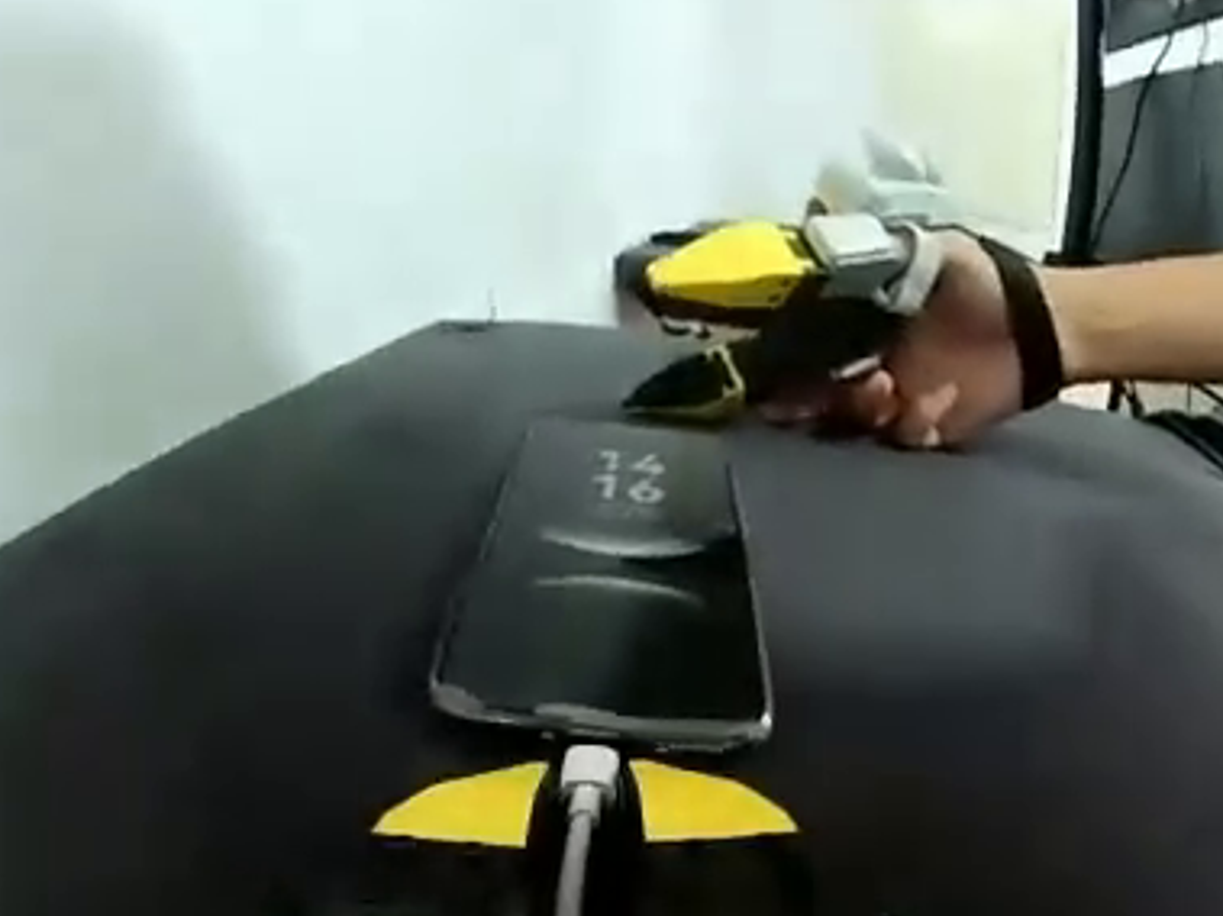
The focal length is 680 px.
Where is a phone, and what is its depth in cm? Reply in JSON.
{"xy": [611, 582], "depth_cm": 18.2}
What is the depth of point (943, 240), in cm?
23.9
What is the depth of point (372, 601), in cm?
17.8
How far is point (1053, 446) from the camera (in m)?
0.318
